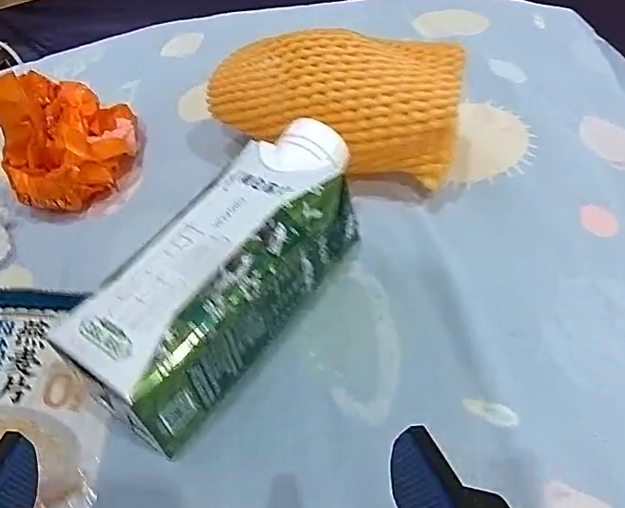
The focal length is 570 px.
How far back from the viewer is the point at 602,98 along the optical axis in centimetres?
30.1

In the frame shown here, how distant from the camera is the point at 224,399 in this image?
20.1 centimetres

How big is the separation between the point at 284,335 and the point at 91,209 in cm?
13.8

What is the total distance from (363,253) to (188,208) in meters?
0.077

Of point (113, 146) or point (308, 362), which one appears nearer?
point (308, 362)

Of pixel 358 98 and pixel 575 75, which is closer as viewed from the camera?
pixel 358 98

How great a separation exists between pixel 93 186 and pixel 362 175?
13.4 cm

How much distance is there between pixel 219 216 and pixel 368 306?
0.068m

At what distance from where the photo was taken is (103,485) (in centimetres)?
18.2

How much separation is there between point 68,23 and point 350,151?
53.8 cm

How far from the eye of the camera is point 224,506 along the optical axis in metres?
0.173

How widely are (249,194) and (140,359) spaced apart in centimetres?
7.4

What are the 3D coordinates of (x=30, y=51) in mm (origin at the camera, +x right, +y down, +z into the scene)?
(-363, -278, 661)

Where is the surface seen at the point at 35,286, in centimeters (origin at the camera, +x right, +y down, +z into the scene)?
(-13.4, 1.5, 25.5)

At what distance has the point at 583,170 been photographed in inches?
10.24

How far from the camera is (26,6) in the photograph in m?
0.606

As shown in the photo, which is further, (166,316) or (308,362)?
(308,362)

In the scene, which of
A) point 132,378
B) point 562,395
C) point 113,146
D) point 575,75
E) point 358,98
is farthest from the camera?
point 575,75

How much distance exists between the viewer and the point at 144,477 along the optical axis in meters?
0.184

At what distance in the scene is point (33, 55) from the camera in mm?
667

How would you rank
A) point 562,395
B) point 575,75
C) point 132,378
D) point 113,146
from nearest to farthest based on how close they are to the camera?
1. point 132,378
2. point 562,395
3. point 113,146
4. point 575,75

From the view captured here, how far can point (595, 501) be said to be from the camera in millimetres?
158

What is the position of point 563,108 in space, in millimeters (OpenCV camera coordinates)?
(143, -82, 293)
